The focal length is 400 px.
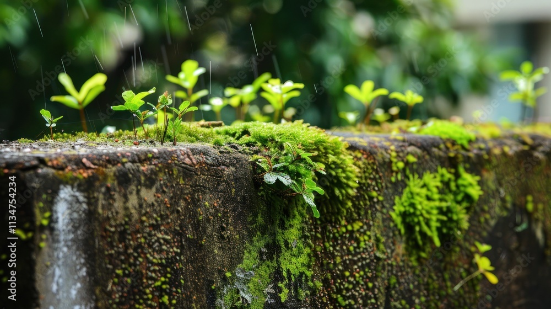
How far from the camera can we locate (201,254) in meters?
1.33

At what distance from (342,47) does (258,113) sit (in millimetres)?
1448

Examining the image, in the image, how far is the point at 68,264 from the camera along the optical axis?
1.03 metres

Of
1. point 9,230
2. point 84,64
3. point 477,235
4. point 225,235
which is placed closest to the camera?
point 9,230

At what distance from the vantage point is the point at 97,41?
11.0ft

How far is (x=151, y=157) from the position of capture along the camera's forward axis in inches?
49.1

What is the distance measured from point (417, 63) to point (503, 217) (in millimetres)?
2512

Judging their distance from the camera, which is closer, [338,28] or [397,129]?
[397,129]

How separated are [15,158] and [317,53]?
329 centimetres

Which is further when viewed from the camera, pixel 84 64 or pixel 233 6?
pixel 233 6

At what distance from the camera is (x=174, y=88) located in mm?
4129

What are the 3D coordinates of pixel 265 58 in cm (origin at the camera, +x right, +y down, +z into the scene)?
(-11, -104, 431)

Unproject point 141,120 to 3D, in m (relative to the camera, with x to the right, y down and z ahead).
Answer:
(-0.51, -0.13, 1.52)

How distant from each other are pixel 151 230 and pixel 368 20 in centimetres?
413

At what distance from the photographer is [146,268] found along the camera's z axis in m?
1.19

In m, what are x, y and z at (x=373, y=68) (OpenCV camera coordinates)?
(1.06, -0.93, 4.29)

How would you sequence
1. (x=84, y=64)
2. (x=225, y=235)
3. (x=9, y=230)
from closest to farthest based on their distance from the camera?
(x=9, y=230), (x=225, y=235), (x=84, y=64)

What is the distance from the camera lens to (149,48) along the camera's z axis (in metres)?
4.17

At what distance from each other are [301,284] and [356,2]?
378 centimetres

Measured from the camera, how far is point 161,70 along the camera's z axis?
4.17 m

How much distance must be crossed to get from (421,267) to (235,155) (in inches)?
50.8

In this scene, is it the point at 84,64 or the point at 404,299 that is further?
the point at 84,64

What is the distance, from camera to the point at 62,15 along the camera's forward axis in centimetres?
357
